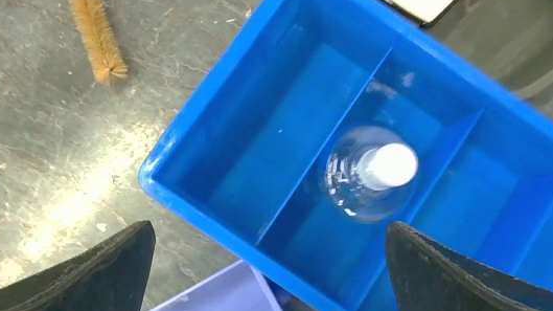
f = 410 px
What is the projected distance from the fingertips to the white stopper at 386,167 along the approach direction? 3.4 in
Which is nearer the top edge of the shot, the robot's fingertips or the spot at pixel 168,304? the robot's fingertips
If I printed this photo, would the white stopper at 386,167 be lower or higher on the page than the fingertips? higher
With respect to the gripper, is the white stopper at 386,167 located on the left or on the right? right
